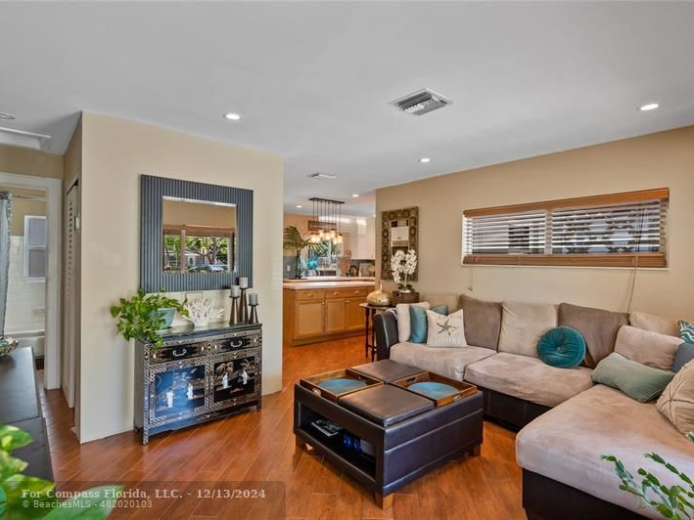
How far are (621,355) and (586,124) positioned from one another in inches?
70.2

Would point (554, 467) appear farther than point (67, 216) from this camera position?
No

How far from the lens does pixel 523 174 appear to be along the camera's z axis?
3.87 meters

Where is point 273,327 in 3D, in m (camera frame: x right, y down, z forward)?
(-0.73, 0.68, 3.79)

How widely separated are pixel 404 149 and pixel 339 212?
15.7 ft

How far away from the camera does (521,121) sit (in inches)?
110

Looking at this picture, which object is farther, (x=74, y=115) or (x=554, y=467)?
(x=74, y=115)

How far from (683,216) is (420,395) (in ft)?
8.32

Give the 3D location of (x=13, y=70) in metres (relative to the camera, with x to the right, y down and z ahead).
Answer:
(-1.86, -1.06, 2.15)

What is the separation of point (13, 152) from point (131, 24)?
280cm

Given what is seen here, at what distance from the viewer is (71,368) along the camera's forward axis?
333 centimetres

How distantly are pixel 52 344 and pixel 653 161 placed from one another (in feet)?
19.0

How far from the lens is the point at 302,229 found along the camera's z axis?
8.78m

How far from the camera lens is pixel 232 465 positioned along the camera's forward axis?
250cm

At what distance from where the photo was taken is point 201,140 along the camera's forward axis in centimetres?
332

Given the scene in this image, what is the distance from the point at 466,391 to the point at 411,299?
223cm

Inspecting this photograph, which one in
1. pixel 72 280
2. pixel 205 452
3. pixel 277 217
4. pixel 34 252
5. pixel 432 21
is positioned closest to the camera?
pixel 432 21

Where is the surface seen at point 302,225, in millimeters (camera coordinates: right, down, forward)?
(-1020, -813, 8789)

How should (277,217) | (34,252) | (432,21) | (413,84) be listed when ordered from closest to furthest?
(432,21) < (413,84) < (277,217) < (34,252)

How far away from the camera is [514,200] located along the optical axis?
3.95m

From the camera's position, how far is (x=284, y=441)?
2828 millimetres

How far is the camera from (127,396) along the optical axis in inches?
117

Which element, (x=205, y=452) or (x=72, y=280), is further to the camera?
(x=72, y=280)
